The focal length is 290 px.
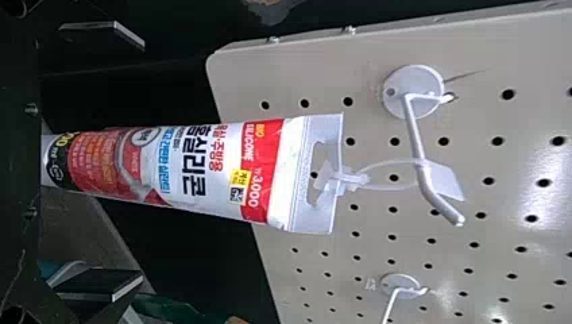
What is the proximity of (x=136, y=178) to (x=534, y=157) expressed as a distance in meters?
0.223

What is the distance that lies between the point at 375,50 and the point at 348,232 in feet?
0.487

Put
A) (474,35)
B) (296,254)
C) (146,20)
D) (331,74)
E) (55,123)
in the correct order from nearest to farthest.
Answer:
(474,35)
(331,74)
(146,20)
(296,254)
(55,123)

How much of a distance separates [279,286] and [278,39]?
0.254 meters

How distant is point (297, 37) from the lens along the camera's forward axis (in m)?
0.188

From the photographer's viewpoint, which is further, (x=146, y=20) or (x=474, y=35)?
(x=146, y=20)

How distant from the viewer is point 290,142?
12.8cm

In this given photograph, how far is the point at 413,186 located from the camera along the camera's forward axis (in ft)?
0.680

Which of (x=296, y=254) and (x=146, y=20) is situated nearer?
(x=146, y=20)

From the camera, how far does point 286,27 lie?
216mm

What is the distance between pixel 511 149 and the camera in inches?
6.85

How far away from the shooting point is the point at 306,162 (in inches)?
4.94

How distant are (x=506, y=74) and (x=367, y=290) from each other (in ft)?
0.710

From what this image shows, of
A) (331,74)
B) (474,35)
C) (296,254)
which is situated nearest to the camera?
(474,35)

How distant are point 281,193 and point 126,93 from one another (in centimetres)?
22.6

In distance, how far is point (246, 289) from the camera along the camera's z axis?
39.7cm

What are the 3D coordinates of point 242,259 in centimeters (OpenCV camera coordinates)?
(-5.5, 12.3, 36.1)

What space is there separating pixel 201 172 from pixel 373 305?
0.246 metres

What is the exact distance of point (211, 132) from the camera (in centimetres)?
13.8

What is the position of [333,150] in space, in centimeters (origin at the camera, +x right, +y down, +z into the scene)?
(2.1, -0.5, 12.7)

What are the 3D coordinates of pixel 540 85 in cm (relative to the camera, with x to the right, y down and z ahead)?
(13.5, -4.0, 15.4)

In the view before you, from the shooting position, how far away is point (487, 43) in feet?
0.496
